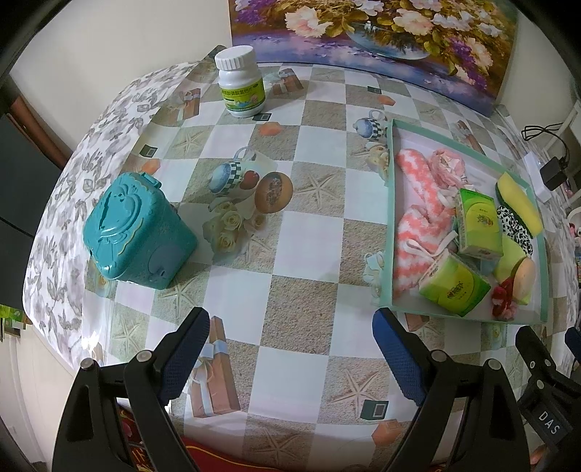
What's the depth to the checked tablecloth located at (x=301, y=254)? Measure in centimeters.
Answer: approx. 20.7 cm
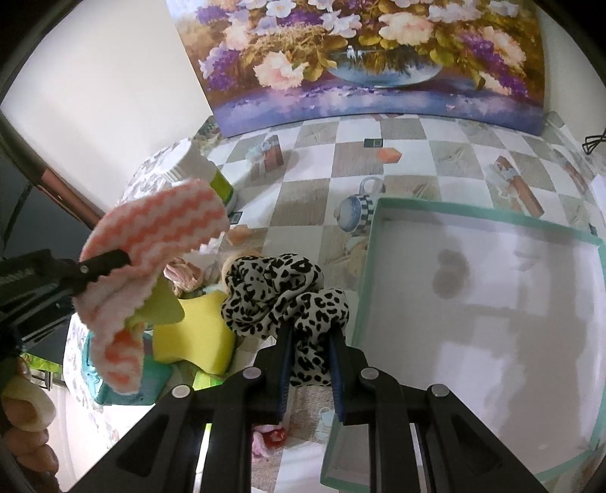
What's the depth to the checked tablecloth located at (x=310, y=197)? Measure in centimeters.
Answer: approx. 24.7 cm
